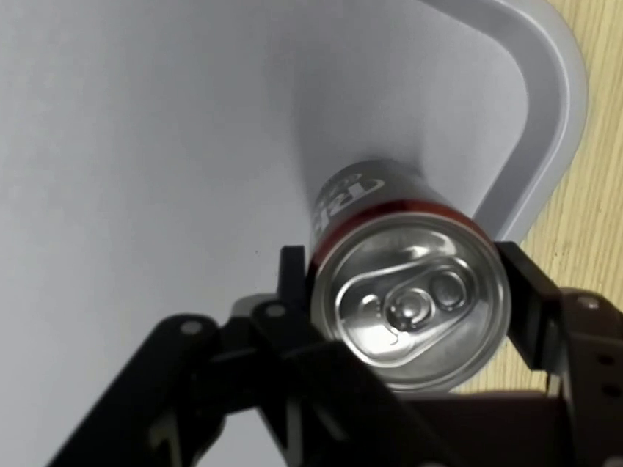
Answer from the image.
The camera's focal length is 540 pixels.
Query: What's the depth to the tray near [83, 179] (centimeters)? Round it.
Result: 26
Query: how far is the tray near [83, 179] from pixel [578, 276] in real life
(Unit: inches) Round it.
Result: 10
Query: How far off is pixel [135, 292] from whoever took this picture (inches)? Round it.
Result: 11
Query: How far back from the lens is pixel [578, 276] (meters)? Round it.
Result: 0.27
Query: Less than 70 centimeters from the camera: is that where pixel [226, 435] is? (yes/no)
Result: Yes.
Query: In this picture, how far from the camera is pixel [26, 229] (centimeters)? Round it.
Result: 27
